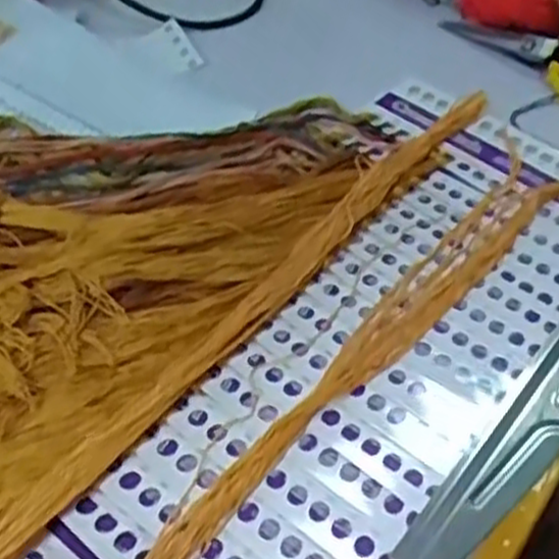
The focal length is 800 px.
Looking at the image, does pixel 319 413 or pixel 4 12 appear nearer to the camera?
pixel 319 413

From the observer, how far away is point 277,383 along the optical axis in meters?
0.453

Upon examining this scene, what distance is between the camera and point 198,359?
0.437 m

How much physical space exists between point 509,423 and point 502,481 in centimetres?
4.0

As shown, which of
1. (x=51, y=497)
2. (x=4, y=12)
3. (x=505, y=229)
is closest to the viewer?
(x=51, y=497)

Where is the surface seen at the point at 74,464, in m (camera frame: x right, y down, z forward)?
(-0.098, 0.089, 0.386)

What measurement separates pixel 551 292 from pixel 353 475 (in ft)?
0.641

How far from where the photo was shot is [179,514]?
391mm

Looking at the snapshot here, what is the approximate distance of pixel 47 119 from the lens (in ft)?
1.954

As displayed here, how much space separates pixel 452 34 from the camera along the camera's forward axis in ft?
2.444

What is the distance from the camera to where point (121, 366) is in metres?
0.432

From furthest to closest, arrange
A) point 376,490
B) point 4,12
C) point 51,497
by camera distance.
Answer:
point 4,12 > point 376,490 > point 51,497

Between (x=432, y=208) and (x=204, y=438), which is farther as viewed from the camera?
(x=432, y=208)

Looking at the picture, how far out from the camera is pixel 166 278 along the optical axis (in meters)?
0.470

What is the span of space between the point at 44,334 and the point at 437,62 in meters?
0.531

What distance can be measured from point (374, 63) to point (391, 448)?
57.3 cm

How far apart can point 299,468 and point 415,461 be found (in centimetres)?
6.2

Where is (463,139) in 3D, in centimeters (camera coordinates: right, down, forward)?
(14.2, -10.8, 61.9)

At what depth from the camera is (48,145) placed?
554mm

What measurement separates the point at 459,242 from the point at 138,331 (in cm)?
22.7

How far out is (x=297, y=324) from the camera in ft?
1.580

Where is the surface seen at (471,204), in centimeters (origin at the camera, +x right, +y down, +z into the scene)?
(13.8, -5.4, 57.8)

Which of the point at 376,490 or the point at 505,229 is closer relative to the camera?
the point at 376,490
